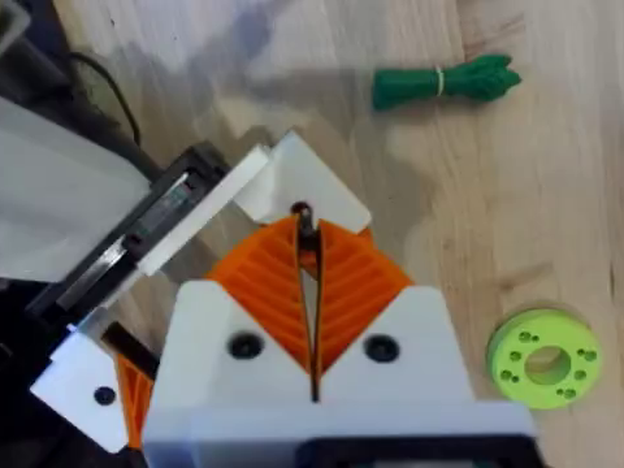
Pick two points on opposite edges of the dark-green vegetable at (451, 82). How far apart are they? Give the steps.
Real span ≈ 10.0 cm
Endpoints: (372, 93), (517, 73)
Span in pixels = √((517 - 372)² + (93 - 73)²) = 146 px
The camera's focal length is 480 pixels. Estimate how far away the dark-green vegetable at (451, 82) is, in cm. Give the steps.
Distance from the camera = focal length · real span / span in pixels = 480 · 10.0 / 146 = 32.9 cm
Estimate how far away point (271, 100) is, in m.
0.371
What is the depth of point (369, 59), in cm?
36.0
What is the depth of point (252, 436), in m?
0.098
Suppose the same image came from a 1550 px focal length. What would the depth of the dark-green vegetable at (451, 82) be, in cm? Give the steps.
Distance from the camera = focal length · real span / span in pixels = 1550 · 10.0 / 146 = 106.2 cm
